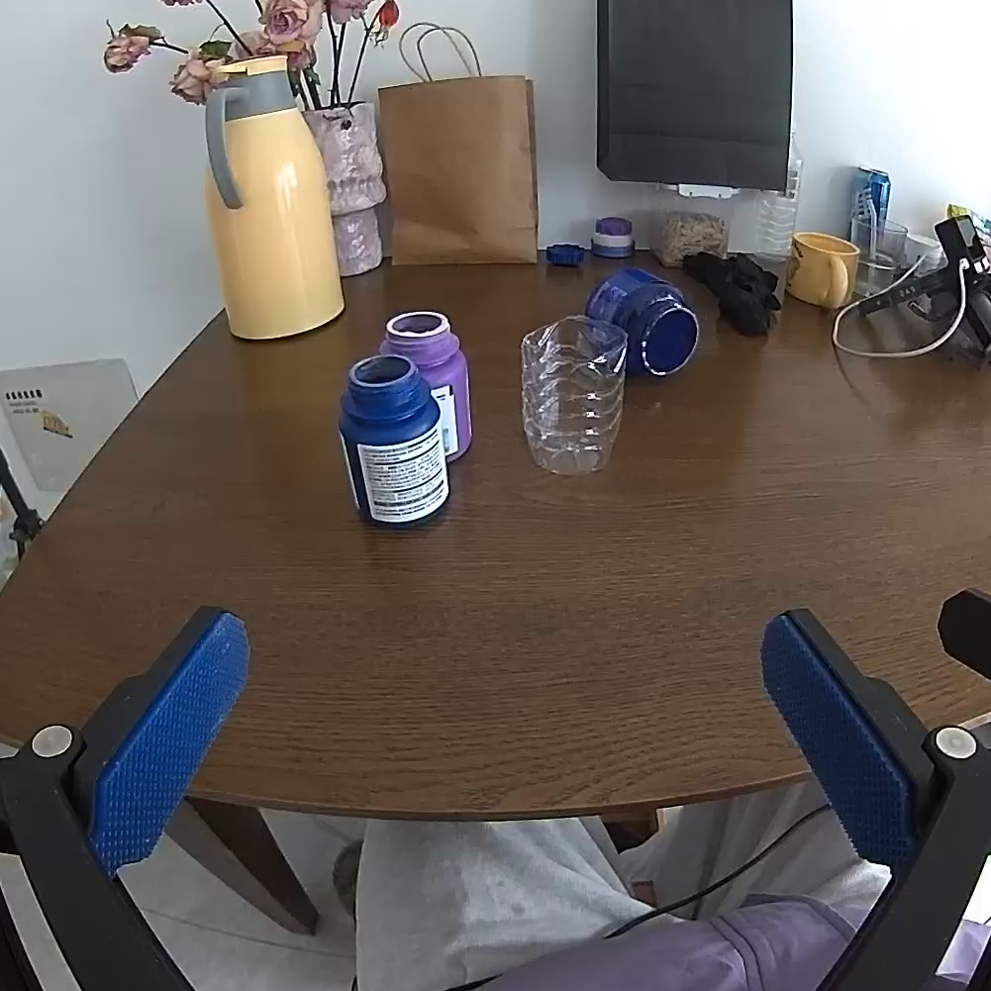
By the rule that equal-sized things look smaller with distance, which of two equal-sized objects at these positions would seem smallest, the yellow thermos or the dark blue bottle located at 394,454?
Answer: the yellow thermos
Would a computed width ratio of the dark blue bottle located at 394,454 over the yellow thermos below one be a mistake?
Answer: no
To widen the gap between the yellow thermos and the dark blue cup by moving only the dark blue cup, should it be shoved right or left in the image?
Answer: right
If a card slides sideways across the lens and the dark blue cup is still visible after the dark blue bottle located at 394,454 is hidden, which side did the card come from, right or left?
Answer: left
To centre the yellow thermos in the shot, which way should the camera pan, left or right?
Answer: left
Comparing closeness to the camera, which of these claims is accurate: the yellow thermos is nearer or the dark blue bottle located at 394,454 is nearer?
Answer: the dark blue bottle is nearer
